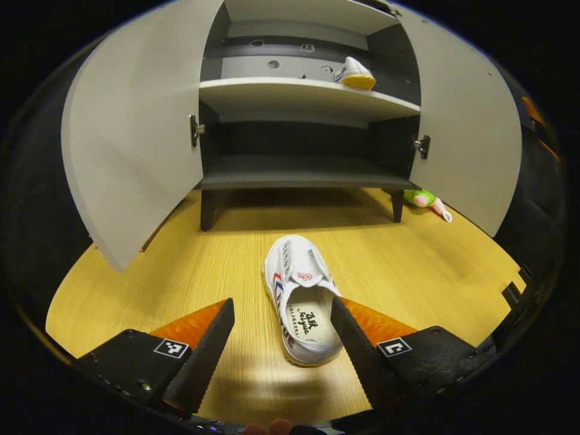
(1) From where this photo was taken, how far away is pixel column 351, row 324? Tell me briefly.
Solution: I'd say 9.8 centimetres.
(2) Quick one: depth of the shoe cabinet at column 301, row 96? Tell me briefly.
Solution: Close to 30.9 centimetres.
(3) Range to pixel column 142, row 160? Tell me briefly.
Solution: I'd say 14.0 centimetres.
(4) Which lies at the greater depth: pixel column 240, row 82 or pixel column 383, row 328? Tell me briefly.
Solution: My answer is pixel column 240, row 82.
(5) Which one's nearer, pixel column 144, row 229 or pixel column 437, row 145? Tell me briefly.
Solution: Going with pixel column 144, row 229.
